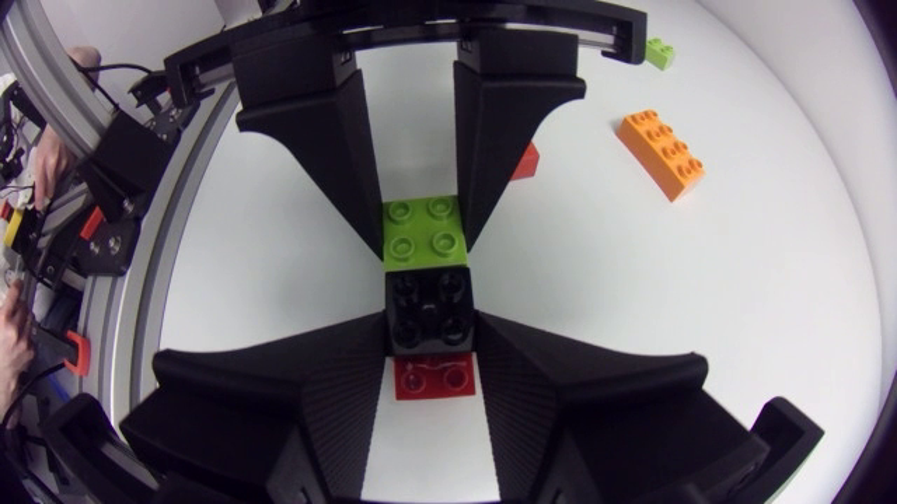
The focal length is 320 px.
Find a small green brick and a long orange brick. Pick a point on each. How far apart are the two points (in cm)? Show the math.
Small green brick: pixel (425, 244), depth ~ 12.0 cm
Long orange brick: pixel (659, 149), depth ~ 16.4 cm
Difference in the image plane ~ 15.9 cm
Depth difference = 16.4 - 12.0 = 4.4 cm
Total distance = sqrt(difference in the image plane**2 + depth difference**2) = sqrt(15.9**2 + 4.4**2) = 16.5 cm
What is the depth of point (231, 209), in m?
0.186
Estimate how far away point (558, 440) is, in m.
0.040
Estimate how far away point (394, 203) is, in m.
0.126
